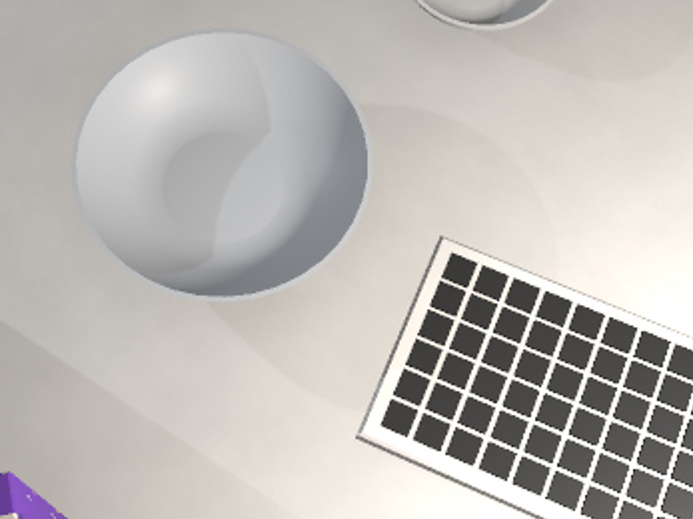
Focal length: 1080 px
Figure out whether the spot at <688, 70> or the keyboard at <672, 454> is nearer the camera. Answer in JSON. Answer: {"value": "keyboard at <672, 454>"}
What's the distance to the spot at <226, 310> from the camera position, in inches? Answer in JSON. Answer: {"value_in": 24.8}
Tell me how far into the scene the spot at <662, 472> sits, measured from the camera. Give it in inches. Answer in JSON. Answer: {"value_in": 23.8}
